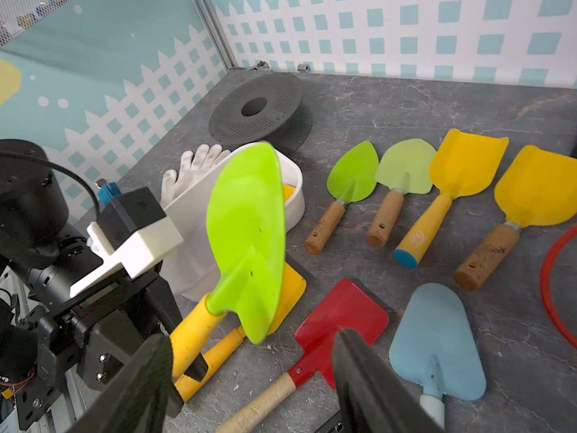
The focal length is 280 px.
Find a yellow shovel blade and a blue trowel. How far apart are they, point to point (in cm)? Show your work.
Yellow shovel blade: pixel (544, 188), depth ≈ 30.6 cm
Blue trowel: pixel (433, 354), depth ≈ 26.6 cm
Difference across the image ≈ 21.0 cm
Depth difference = 30.6 - 26.6 = 4.0 cm
Total distance = √(difference across the image² + depth difference²) = √(21.0² + 4.0²) = 21.4 cm
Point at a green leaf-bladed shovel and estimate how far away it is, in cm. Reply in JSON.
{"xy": [350, 181], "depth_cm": 42.5}
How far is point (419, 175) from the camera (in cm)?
38.8
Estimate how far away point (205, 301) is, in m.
0.194
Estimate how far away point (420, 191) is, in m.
0.374
